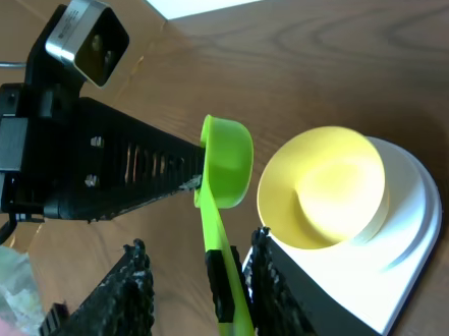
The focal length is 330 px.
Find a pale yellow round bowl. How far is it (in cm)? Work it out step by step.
Position in the image: (322, 193)
Opposite edges: (257, 198), (384, 177)
Size in the image = √((384 − 257)² + (198 − 177)²) = 129 px
Real size ≈ 11.7 cm
Depth = focal length × real size ÷ size in the image = 330 × 11.7 ÷ 129 = 29.9 cm
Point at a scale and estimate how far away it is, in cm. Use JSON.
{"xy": [366, 274], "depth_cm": 28.3}
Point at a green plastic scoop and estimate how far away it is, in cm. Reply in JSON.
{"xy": [227, 143], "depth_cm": 15.5}
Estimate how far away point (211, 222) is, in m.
0.120
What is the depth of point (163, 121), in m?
0.729
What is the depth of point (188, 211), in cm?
53.0
